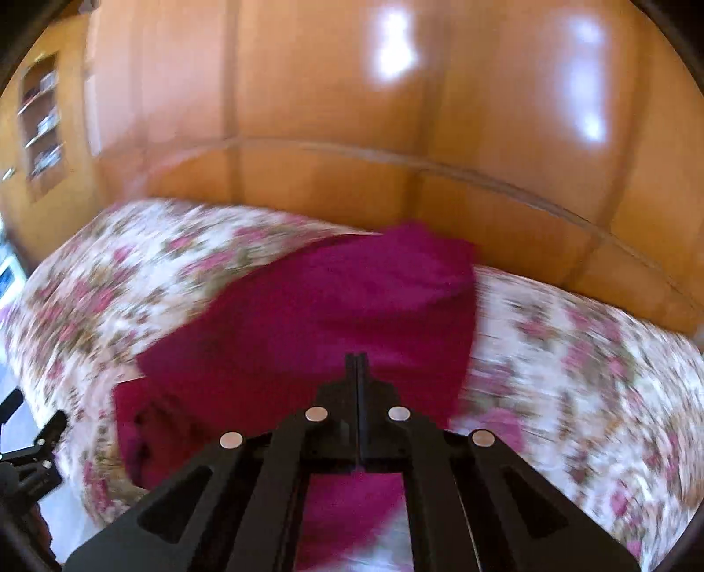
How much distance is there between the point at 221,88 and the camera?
40.3 cm

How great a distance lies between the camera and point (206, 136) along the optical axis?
492 millimetres

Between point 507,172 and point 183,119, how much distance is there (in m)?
0.73

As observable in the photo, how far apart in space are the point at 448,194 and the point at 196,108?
0.60m

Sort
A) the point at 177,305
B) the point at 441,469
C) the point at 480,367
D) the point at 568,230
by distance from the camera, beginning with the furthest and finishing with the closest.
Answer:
1. the point at 568,230
2. the point at 177,305
3. the point at 480,367
4. the point at 441,469

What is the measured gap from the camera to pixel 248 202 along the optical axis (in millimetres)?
588

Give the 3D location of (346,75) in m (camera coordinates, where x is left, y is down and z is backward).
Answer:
(0.009, -0.374, -0.351)

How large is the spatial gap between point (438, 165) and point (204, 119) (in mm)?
528

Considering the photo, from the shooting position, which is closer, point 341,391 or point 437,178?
point 341,391

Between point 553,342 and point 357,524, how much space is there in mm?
359

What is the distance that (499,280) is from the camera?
1.338ft

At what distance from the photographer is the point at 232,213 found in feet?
1.70

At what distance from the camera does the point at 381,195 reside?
0.49 meters

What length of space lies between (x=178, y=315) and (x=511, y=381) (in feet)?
1.46

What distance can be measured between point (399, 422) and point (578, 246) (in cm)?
57.5

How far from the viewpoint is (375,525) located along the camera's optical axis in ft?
0.53

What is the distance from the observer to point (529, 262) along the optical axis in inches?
18.51

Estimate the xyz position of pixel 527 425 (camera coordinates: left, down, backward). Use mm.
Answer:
(-198, 148, -231)

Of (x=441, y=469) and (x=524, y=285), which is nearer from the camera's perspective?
(x=441, y=469)

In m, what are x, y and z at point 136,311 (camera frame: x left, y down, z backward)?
(0.323, 0.026, -0.310)

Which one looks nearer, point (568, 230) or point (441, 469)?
point (441, 469)

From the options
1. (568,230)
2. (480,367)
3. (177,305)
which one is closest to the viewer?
(480,367)

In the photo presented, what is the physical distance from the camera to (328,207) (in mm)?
540
